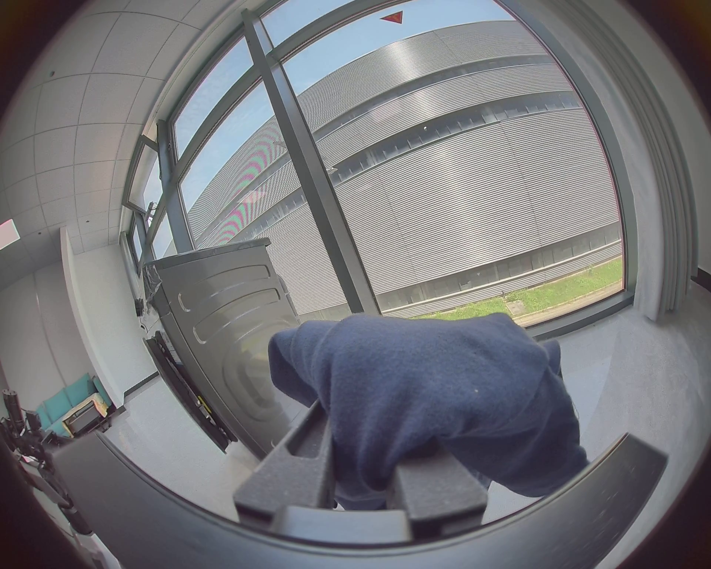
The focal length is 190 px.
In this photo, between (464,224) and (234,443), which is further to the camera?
(464,224)

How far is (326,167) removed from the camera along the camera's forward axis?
2.828 ft

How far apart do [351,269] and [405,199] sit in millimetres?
397

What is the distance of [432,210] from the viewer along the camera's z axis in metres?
0.778

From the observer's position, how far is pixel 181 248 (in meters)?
1.365

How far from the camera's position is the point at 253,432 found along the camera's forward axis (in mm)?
391

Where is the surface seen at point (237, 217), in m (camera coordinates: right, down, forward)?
(-0.810, -0.452, 1.153)

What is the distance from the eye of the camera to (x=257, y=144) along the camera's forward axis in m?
0.927

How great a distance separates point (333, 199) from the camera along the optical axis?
870 millimetres

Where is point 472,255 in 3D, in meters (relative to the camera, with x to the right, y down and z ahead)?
(0.524, -0.125, 0.780)

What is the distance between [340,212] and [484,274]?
73.8cm

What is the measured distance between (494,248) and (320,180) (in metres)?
0.842

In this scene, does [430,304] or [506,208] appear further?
[430,304]

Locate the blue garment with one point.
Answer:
(438,393)

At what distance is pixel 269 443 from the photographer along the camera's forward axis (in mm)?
413

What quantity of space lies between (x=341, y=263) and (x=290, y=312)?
0.312 m

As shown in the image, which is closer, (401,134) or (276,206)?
(401,134)

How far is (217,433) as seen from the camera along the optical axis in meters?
0.366
